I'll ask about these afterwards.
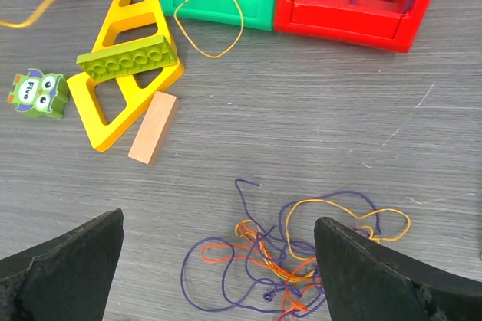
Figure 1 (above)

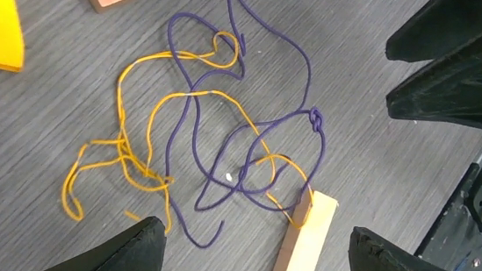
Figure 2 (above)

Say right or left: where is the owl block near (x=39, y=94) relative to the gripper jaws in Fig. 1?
left
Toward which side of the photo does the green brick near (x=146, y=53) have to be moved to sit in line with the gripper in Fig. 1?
right
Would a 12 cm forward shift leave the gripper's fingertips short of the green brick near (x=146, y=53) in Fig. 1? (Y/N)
Y
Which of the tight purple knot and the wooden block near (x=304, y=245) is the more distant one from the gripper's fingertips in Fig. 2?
the tight purple knot
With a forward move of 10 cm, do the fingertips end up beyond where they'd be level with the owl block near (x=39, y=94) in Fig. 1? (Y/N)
N
